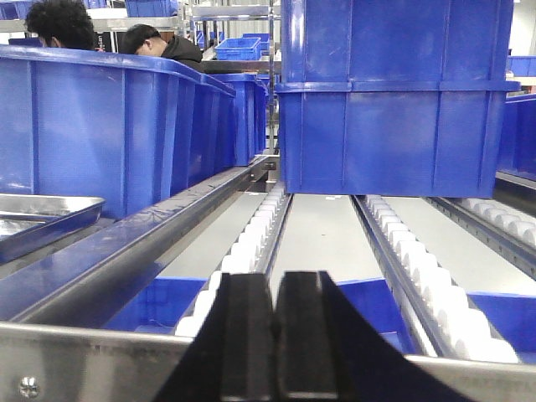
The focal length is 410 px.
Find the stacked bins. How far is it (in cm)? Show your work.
Pixel: (393, 101)
Opposite edges: (279, 98), (505, 98)
Apparent span = 505 - 279 = 226 px
Physical span ≈ 32.1 cm
Distance from the camera = focal length · physical span / apparent span = 410 · 32.1 / 226 = 58.2 cm
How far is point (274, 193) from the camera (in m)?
0.66
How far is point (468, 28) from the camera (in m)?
0.58
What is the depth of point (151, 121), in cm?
44.2
